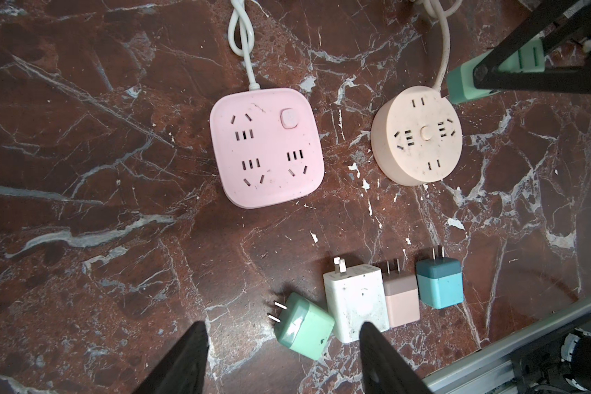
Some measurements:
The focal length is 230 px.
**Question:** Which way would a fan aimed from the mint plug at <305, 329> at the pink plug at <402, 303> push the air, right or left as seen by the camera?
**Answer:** right

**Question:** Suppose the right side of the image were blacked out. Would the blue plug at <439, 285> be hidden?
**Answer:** yes

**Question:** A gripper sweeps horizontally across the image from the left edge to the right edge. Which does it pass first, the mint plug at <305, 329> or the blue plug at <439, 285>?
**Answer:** the mint plug

